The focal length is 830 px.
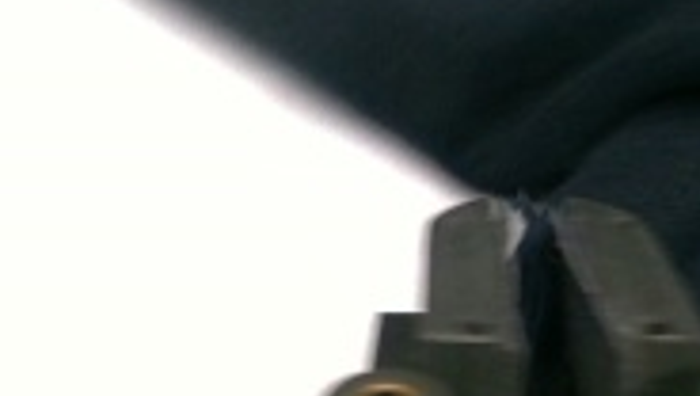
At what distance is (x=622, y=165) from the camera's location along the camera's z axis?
15.6 centimetres

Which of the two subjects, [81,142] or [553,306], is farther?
[81,142]

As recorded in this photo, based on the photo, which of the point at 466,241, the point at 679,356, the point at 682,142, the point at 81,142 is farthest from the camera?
the point at 81,142

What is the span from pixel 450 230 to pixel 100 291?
3.61 inches

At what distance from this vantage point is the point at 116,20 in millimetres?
205

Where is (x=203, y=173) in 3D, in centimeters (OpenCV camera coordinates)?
(-3.0, -0.5, 18.1)

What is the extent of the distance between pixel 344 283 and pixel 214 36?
73 millimetres

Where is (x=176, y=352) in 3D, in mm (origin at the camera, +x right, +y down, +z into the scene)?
(-32, 29, 159)

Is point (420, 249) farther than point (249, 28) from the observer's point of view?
No

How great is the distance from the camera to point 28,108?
0.630 ft

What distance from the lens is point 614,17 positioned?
174mm

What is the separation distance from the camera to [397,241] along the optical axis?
17.0 centimetres

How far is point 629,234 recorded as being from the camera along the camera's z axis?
0.093m

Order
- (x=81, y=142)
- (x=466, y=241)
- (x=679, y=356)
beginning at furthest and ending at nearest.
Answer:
(x=81, y=142) > (x=466, y=241) > (x=679, y=356)

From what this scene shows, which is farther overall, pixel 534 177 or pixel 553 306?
pixel 534 177

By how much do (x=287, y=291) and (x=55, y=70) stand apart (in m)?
0.079

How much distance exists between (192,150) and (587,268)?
115 millimetres

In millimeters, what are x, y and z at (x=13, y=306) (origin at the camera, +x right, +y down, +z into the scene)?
(-64, 21, 166)

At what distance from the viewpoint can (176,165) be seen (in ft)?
0.597

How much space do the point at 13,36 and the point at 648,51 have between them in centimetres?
14.5

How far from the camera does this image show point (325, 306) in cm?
16.2

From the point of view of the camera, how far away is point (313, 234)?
6.75 inches

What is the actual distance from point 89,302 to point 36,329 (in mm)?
10
